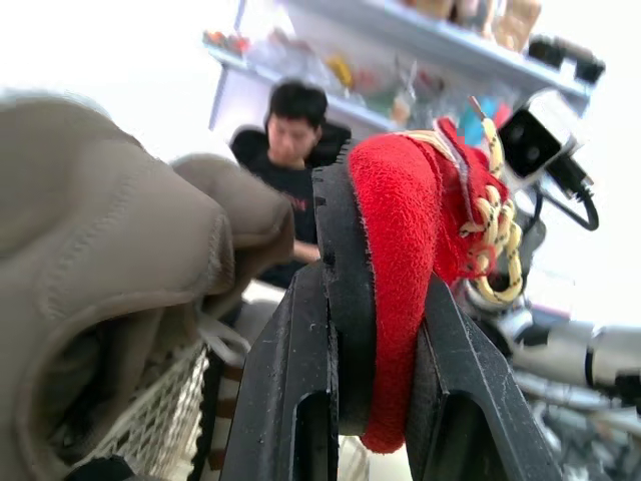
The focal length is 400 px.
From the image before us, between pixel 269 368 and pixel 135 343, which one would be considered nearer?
pixel 269 368

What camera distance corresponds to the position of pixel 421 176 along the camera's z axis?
8.0 centimetres

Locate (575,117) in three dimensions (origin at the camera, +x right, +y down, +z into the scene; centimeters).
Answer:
(16.5, -8.2, 25.6)

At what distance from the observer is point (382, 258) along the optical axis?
0.221ft

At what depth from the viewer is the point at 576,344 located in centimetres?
36.8

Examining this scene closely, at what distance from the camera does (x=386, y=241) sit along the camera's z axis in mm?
68

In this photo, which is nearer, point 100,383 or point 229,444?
point 229,444

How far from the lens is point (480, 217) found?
0.388 ft

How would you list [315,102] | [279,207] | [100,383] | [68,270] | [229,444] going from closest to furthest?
1. [229,444]
2. [68,270]
3. [100,383]
4. [279,207]
5. [315,102]

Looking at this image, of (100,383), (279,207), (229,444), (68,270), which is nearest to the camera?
(229,444)

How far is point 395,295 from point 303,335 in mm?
17

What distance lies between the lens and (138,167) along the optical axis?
117 millimetres

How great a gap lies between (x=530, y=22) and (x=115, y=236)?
5.692 ft

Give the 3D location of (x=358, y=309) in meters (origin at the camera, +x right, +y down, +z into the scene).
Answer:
(0.006, 0.011, 0.066)

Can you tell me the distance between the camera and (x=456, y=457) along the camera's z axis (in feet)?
0.201

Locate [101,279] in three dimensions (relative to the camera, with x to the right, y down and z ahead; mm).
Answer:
(-55, 9, 97)

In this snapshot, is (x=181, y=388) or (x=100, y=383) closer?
(x=100, y=383)

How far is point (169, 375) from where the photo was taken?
0.195 meters

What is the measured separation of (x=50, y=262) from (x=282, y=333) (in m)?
0.066

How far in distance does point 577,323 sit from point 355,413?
399 millimetres

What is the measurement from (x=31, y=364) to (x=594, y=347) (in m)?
0.420

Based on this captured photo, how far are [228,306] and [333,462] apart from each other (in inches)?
6.43

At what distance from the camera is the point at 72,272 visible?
0.314ft
